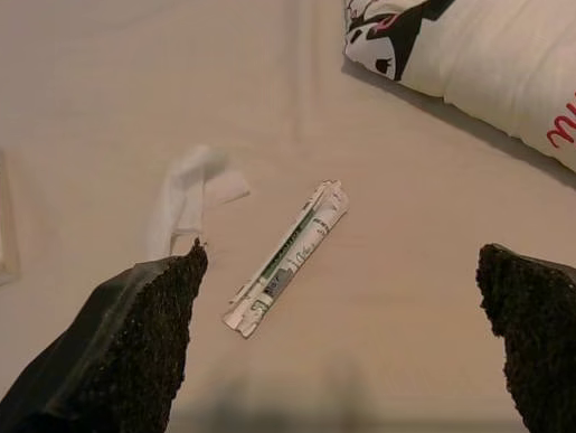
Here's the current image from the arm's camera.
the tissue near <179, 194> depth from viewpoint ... 0.395 meters
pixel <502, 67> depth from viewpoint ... 0.357 meters
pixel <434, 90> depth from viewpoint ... 0.409 meters
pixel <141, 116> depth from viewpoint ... 0.458 meters
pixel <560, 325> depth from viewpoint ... 0.075 meters
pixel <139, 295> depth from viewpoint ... 0.075 meters
